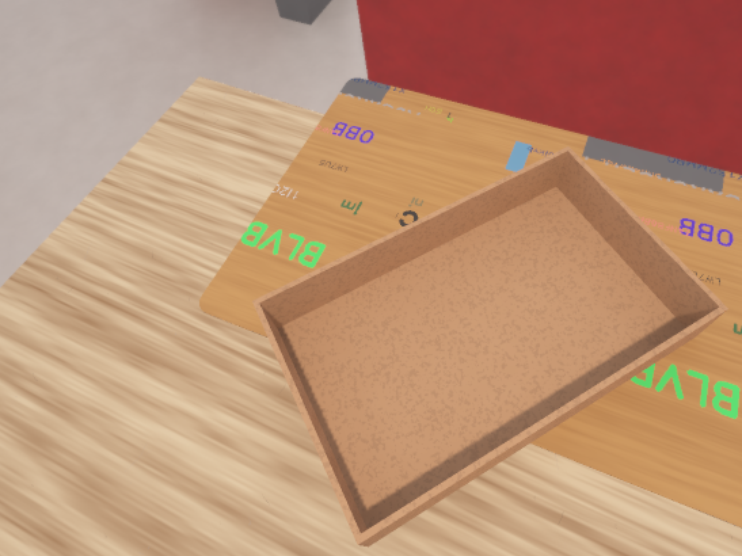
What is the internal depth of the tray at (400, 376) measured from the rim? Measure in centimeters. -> About 4.6 cm.
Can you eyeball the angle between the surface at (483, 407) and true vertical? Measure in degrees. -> About 90°.
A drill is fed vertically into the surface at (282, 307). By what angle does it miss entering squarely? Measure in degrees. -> About 90°.
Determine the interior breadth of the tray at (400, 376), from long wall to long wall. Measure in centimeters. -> About 15.7 cm.
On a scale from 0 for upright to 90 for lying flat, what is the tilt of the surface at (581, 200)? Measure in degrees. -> About 0°.
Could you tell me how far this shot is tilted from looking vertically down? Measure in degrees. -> About 29°.
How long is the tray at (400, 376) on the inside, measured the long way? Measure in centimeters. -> About 26.1 cm.
